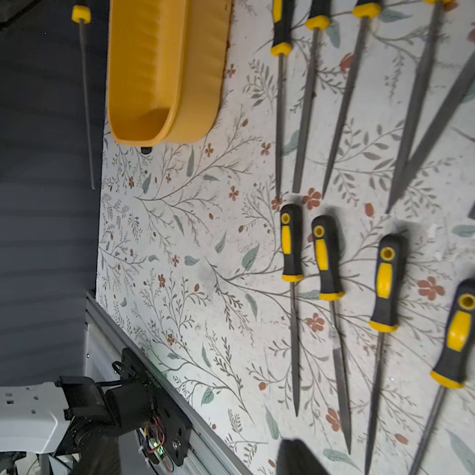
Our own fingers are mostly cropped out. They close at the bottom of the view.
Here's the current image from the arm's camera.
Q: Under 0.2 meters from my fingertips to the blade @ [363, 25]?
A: No
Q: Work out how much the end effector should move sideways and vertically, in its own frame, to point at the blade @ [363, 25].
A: Right 0.112 meters, then up 0.128 meters
